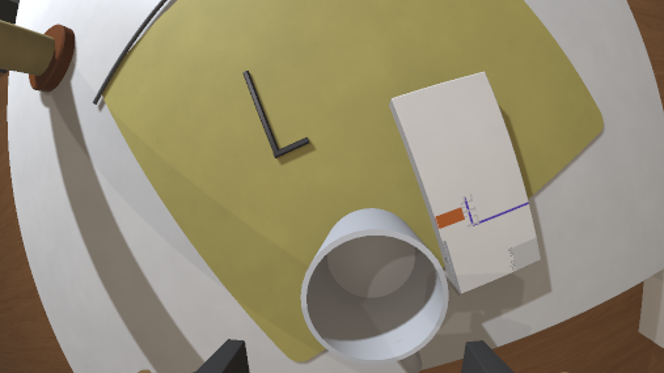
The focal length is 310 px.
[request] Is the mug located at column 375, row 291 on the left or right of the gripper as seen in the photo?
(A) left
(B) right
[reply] B
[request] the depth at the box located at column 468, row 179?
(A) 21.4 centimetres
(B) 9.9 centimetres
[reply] A
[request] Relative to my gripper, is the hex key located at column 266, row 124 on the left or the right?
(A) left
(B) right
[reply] A
